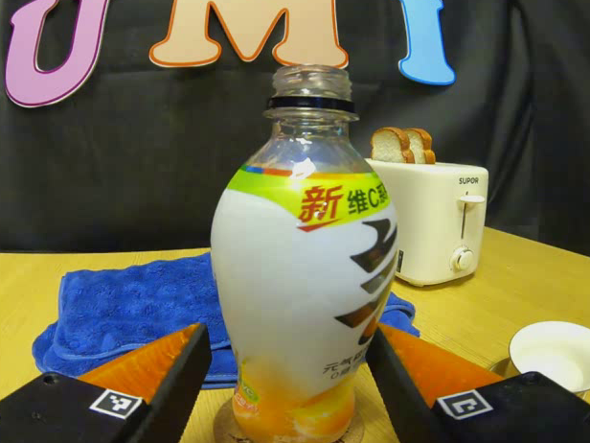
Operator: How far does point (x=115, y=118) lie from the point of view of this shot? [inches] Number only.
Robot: 18.0
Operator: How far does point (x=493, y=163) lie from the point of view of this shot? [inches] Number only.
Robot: 29.6
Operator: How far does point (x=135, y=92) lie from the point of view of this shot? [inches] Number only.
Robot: 17.8
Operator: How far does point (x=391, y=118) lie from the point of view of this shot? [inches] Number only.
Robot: 25.2
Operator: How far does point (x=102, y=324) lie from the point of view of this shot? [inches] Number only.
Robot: 8.0
